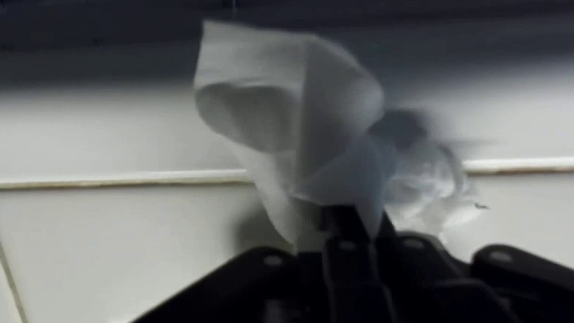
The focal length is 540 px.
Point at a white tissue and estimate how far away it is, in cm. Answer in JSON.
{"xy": [289, 97], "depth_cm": 14.8}
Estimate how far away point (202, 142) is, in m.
0.167
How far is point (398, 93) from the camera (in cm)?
15.4
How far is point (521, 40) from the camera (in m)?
0.147
